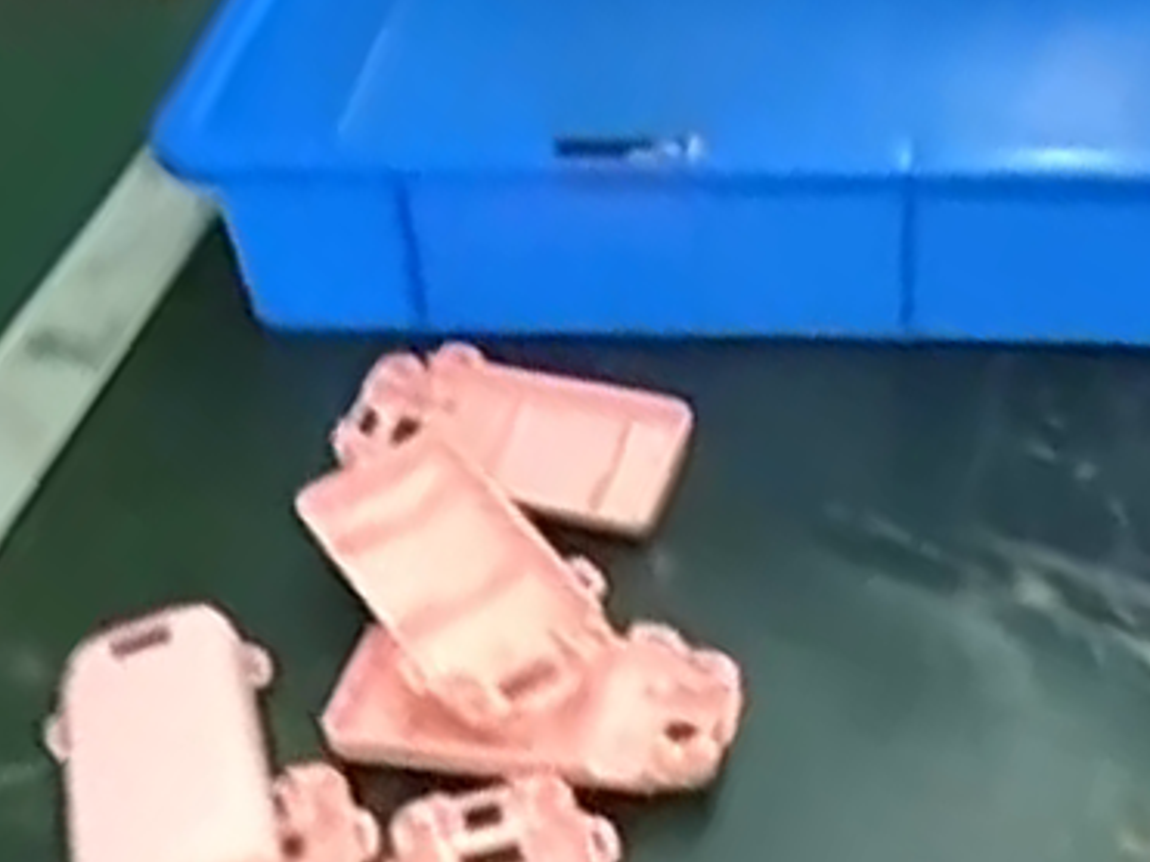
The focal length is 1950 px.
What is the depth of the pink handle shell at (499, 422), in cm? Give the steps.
Edges: (357, 395), (677, 477)
True size ≈ 9.4 cm
Apparent size = sqrt((677 - 357)^2 + (477 - 395)^2) = 330 px
Depth = focal length * true size / apparent size = 1950 * 9.4 / 330 = 55.5 cm
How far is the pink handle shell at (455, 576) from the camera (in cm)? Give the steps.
Edges: (373, 453), (544, 699)
True size ≈ 7.8 cm
Apparent size = sqrt((544 - 373)^2 + (699 - 453)^2) = 300 px
Depth = focal length * true size / apparent size = 1950 * 7.8 / 300 = 50.7 cm
